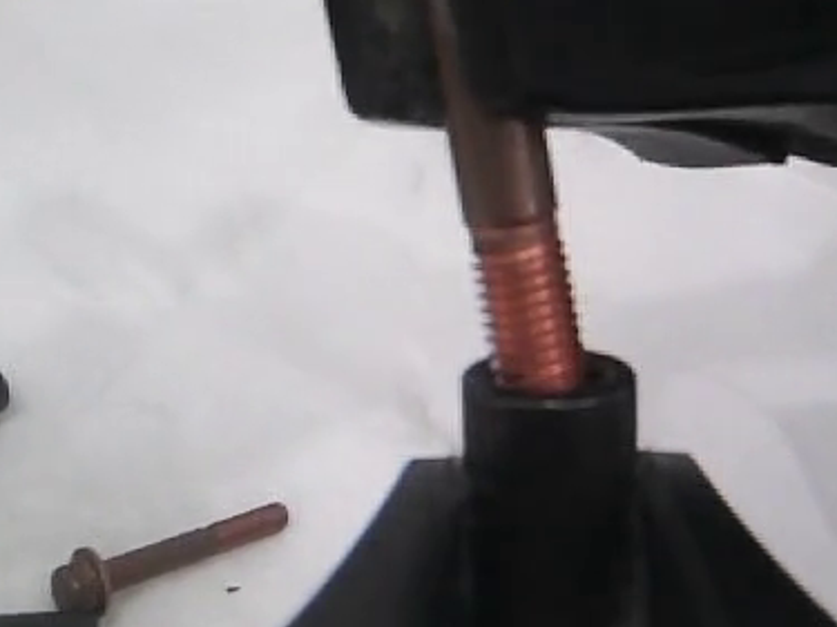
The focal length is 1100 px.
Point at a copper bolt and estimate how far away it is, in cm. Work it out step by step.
Pixel: (81, 585)
Endpoints: (51, 590), (264, 539)
Size in pixels = sqrt((264 - 51)^2 + (590 - 539)^2) = 219 px
Physical size ≈ 6.4 cm
Distance = focal length * physical size / size in pixels = 1100 * 6.4 / 219 = 32.1 cm
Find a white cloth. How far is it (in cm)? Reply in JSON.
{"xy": [101, 179], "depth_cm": 45.0}
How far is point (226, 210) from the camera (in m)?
0.464
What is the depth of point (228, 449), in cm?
37.3
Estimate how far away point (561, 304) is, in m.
0.110
